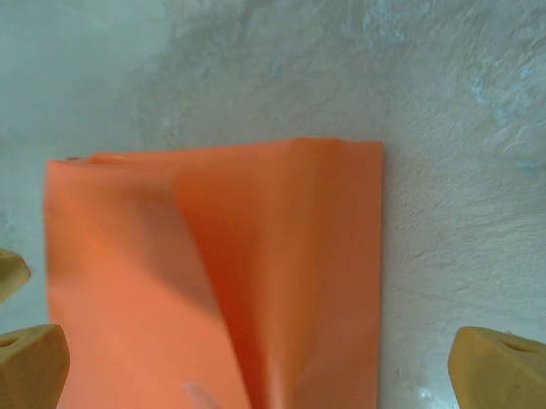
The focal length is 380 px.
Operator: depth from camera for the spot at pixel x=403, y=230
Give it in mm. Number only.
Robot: 151
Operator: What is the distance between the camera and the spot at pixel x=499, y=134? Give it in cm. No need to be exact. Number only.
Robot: 13
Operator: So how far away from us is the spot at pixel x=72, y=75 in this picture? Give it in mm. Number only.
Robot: 291
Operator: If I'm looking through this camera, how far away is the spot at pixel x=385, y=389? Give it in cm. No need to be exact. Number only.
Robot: 16
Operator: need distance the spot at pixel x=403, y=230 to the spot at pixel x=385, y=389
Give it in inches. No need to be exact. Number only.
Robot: 3
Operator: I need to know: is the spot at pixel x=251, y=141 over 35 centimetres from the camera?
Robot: no
